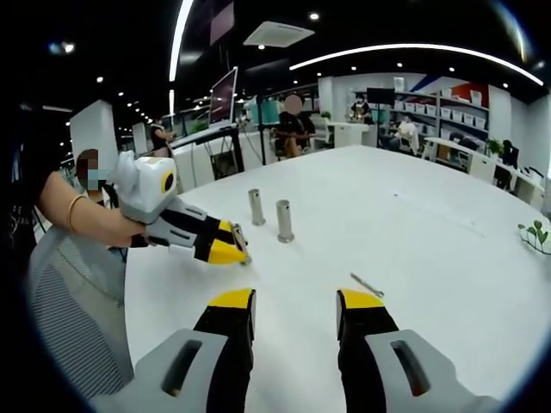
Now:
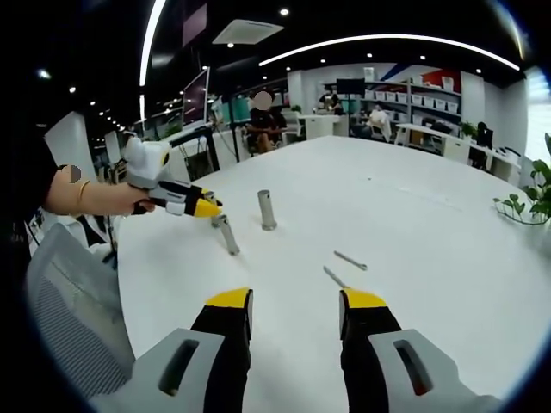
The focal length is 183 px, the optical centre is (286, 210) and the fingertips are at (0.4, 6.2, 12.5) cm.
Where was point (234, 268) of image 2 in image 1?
[245, 279]
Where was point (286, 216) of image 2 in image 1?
[304, 229]
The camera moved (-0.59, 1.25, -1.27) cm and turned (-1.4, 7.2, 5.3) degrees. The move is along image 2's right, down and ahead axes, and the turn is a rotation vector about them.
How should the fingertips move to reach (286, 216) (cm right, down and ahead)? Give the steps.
Same point in image 1: (304, 229)
Lens distortion: small
Without the rotation = (304, 229) rotated by (1.4, -7.2, -5.3) degrees = (282, 224)
Shift in y = 224 − 216 = 8 px, too small to triangulate
Depth by eye ≈ 33.0 cm
Right of the camera = (x − centre x) × depth / focal length = (286 − 286) × 33.0 / 183 = 0.0 cm
Down from the camera = (y − centre y) × depth / focal length = (216 − 210) × 33.0 / 183 = 1.1 cm
From the fingertips = (right, down, depth) − fingertips = (0.0, 1.1, 33.0) − (0.4, 6.2, 12.5) = (-0.4, -5.1, 20.5) cm
Between the fingers? no
